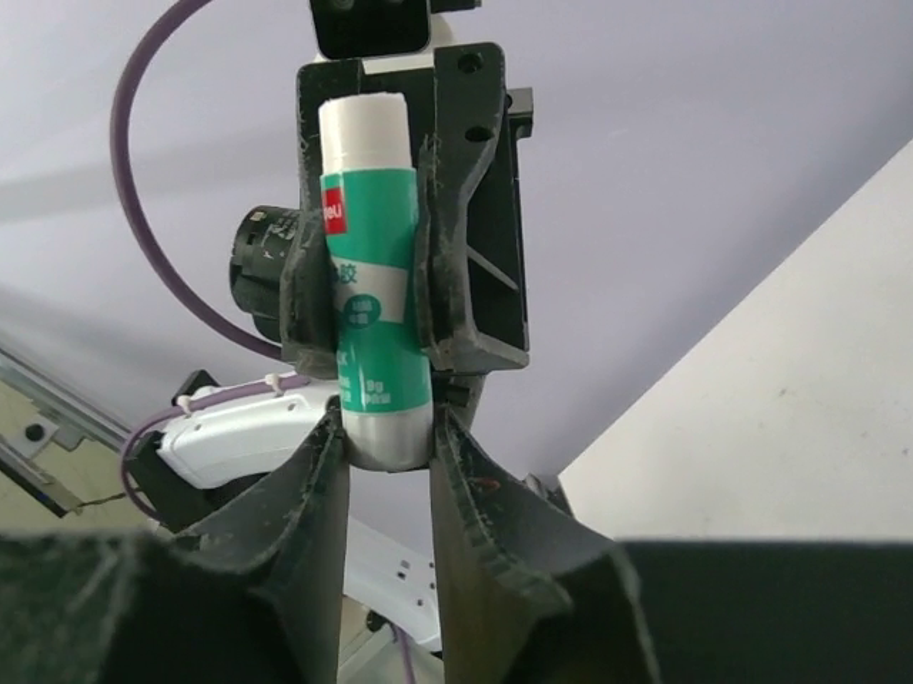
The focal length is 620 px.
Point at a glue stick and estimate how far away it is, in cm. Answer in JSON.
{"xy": [368, 181], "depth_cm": 11.9}
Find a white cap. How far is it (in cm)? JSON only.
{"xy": [364, 120], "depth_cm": 12.0}
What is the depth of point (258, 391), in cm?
40.2
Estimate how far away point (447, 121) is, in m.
0.177
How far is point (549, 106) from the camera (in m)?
0.685
